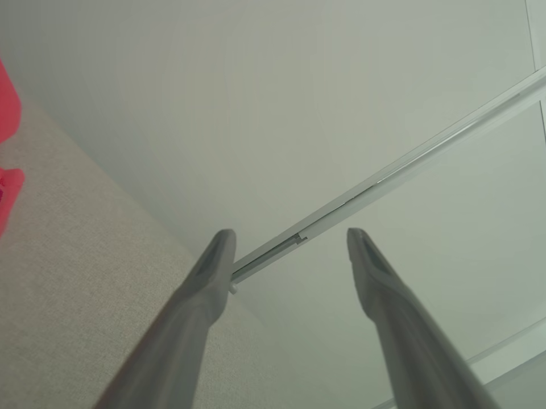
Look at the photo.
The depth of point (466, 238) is 32.2 inches.
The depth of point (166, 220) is 26.9 inches.
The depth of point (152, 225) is 15.8 inches.
